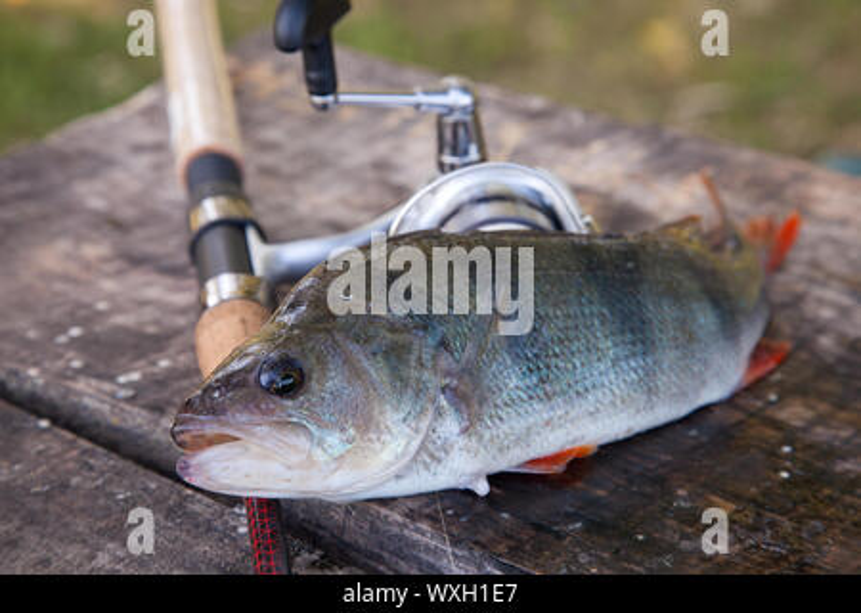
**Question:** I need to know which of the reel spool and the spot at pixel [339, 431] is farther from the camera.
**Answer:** the reel spool

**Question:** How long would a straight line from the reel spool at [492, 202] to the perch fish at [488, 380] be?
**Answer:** about 2.7 inches

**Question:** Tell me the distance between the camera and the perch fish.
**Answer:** about 15.2 inches

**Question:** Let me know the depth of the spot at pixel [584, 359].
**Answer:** about 15.8 inches

